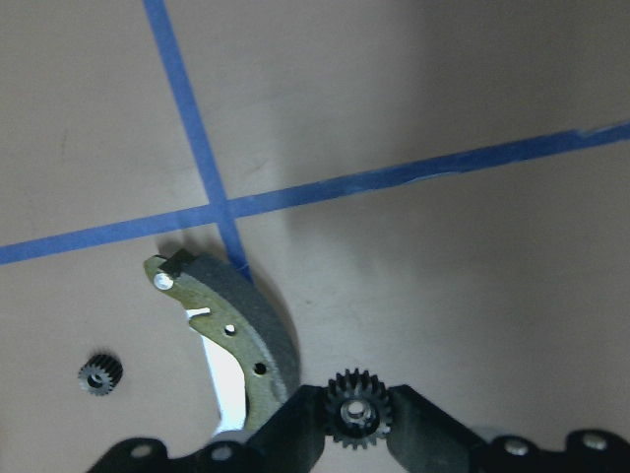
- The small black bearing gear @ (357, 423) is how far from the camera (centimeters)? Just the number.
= 12.9
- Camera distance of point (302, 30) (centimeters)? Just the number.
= 20.5
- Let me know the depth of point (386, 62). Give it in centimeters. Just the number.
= 20.6
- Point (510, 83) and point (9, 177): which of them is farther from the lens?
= point (9, 177)
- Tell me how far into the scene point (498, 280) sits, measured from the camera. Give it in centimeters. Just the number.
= 23.1
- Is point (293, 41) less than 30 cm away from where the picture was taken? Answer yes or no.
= yes
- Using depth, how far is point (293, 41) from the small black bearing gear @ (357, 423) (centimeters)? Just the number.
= 16.3
